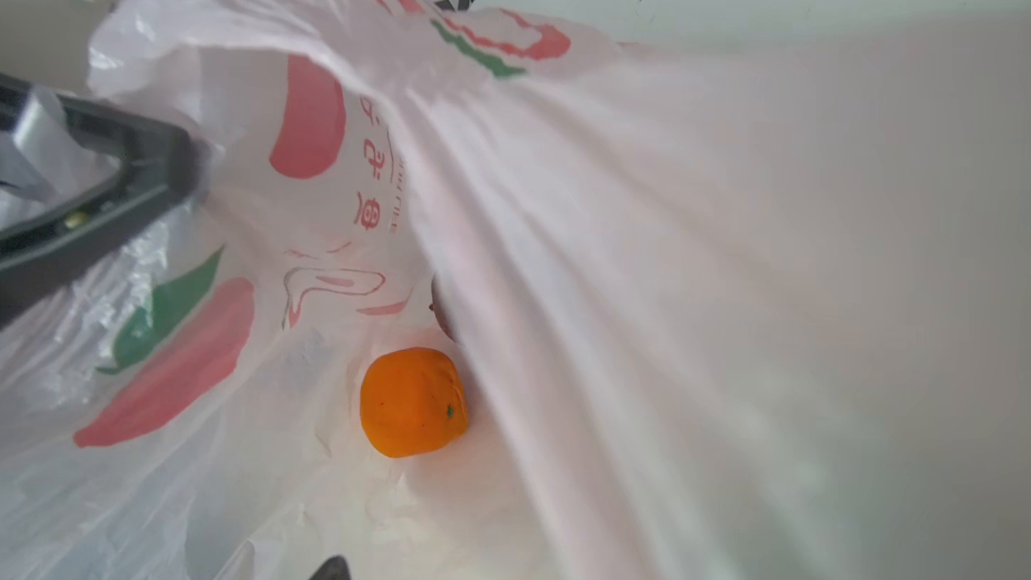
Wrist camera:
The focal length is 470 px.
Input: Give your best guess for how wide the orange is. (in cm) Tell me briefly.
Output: The real width of the orange is roughly 7.1 centimeters.
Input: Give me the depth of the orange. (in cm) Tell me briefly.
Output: The orange lies at roughly 30.4 centimeters from the camera.
